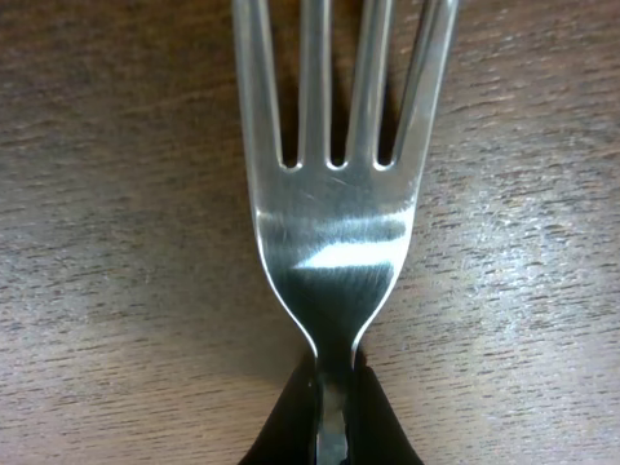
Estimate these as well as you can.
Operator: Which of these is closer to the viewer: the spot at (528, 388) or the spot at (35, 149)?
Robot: the spot at (35, 149)
